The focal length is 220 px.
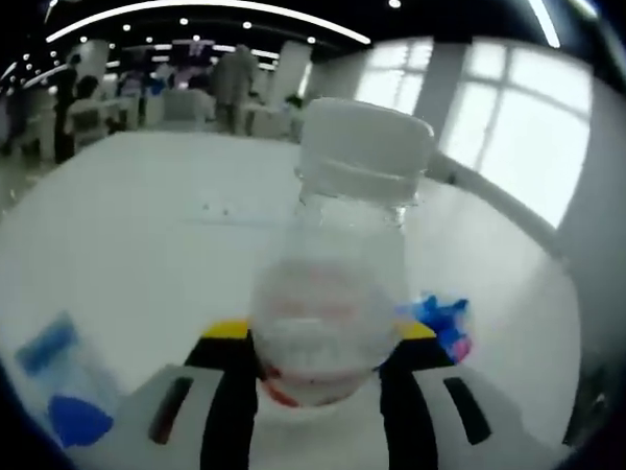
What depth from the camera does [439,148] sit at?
2221 mm

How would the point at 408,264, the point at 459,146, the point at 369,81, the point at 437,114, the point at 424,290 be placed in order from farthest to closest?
the point at 369,81 → the point at 437,114 → the point at 459,146 → the point at 408,264 → the point at 424,290

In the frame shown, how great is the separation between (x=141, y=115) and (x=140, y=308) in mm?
3956

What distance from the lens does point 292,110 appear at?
9.682ft

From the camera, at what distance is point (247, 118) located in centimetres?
239.9

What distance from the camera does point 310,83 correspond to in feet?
14.710

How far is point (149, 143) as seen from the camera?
0.504 m

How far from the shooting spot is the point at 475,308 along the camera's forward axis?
0.891ft

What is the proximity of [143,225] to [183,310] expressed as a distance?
0.507 ft

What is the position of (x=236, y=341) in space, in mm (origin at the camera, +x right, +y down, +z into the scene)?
(-33, 47, 85)

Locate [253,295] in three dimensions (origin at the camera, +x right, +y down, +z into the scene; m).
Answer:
(-0.060, 0.060, 0.210)

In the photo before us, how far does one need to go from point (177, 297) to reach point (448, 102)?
3.024 metres

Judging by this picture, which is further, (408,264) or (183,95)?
(183,95)

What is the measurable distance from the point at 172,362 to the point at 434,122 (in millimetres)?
3059

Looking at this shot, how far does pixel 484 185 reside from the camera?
68.35 inches

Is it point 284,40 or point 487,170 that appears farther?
point 284,40

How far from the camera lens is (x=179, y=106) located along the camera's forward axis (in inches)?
59.03
